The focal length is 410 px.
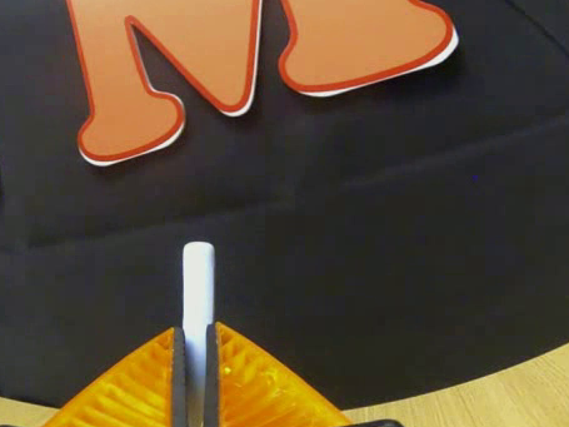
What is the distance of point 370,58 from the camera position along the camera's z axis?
27.0 cm

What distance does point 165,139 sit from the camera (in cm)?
31.7

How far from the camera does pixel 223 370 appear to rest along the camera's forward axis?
118 millimetres

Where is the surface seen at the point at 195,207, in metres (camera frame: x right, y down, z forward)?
(-0.074, -0.005, 0.331)

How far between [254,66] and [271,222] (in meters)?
0.138

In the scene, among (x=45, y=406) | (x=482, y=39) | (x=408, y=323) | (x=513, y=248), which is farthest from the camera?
(x=45, y=406)

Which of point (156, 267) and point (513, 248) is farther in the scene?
point (156, 267)

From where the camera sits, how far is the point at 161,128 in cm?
31.4

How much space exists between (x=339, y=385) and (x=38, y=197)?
0.375 m

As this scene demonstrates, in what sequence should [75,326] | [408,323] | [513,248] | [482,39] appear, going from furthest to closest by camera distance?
1. [75,326]
2. [408,323]
3. [513,248]
4. [482,39]

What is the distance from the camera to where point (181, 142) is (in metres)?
0.317

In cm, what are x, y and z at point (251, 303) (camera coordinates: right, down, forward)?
(-2.5, 9.0, 34.6)

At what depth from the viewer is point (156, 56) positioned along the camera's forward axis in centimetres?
30.0

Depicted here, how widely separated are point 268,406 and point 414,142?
241 mm

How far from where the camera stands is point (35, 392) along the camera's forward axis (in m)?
0.462

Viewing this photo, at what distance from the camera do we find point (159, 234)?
345 millimetres

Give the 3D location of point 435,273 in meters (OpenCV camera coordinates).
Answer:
(0.125, 0.058, 0.310)

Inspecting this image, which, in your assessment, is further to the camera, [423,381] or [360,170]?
[423,381]

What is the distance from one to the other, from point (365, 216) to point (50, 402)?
0.524m

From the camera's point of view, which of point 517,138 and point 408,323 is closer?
point 517,138

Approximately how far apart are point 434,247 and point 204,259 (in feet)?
0.705

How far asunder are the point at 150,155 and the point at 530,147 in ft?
1.035

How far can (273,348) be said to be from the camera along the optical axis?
356 millimetres
